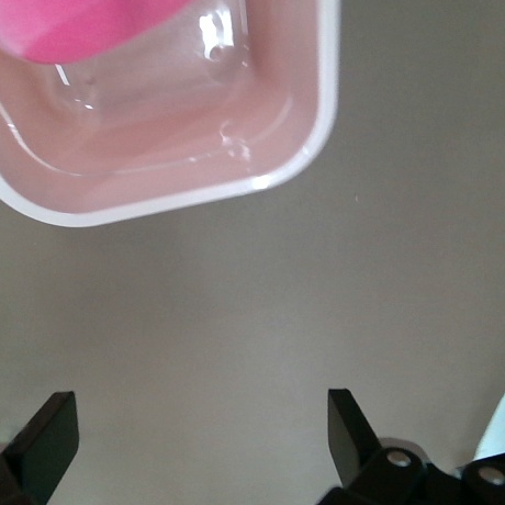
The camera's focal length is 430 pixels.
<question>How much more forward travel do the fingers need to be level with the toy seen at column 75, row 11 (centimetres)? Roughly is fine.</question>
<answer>13 centimetres</answer>
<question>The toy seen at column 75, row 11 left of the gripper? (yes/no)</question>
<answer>yes</answer>
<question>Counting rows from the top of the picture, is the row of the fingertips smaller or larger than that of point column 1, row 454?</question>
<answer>smaller</answer>
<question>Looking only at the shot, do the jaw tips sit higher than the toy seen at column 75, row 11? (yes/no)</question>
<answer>no</answer>
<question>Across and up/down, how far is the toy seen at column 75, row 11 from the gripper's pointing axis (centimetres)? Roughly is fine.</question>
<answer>left by 9 centimetres, then up by 20 centimetres</answer>
